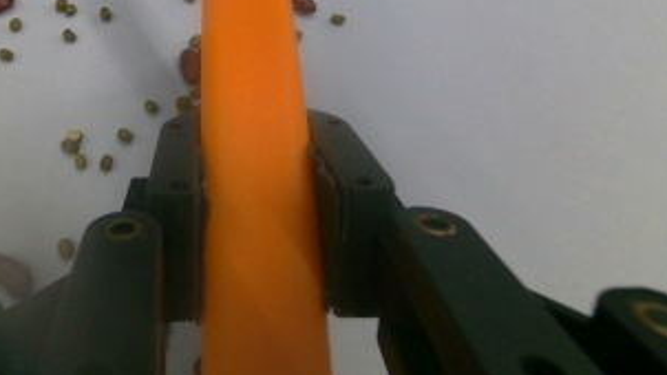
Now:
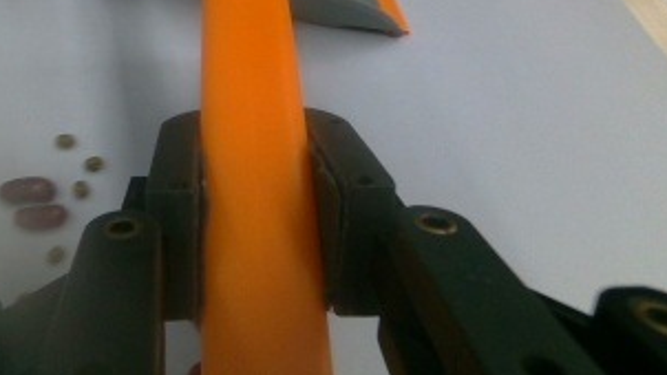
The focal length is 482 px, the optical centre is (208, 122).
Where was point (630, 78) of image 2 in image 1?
out of view
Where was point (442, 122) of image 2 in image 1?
out of view
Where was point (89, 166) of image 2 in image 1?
out of view
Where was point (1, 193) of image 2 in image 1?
out of view
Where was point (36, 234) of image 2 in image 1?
out of view
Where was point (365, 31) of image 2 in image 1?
out of view
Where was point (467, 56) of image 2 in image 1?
out of view
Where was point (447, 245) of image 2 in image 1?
on the gripper
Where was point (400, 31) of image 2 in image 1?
out of view
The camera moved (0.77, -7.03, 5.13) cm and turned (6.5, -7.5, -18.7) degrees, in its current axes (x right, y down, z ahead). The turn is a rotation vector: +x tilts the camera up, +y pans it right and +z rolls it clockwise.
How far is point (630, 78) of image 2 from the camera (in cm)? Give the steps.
Same point in image 1: out of view, so can't triangulate
Depth ≈ 25.1 cm
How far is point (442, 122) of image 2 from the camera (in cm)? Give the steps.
Same point in image 1: out of view, so can't triangulate
Depth ≈ 20.1 cm
